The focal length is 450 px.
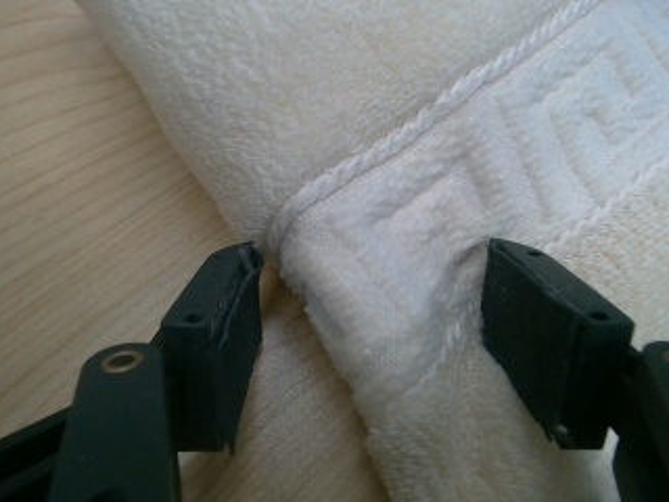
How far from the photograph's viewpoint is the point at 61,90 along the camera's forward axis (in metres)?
0.133

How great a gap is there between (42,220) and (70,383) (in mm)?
44

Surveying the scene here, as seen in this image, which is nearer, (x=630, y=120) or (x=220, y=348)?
(x=220, y=348)

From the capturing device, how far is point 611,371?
0.072 metres

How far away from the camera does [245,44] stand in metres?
0.095

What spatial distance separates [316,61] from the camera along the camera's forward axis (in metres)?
0.098

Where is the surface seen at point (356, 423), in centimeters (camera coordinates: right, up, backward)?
(0.4, -3.5, -9.1)

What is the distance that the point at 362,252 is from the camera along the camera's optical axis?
0.303 ft

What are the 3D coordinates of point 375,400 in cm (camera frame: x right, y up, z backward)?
(0.8, -2.8, -8.6)

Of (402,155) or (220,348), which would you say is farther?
(402,155)

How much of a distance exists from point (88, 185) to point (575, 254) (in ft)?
0.415

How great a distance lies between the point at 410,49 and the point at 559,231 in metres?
0.057

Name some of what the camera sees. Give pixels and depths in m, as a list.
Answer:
- towel (383,260): 0.093 m

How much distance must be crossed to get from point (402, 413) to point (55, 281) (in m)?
0.086

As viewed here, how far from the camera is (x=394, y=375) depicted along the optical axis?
0.086 m

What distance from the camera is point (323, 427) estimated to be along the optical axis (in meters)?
0.103

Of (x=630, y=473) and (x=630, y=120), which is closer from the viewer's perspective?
(x=630, y=473)

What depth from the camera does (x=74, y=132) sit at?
127mm
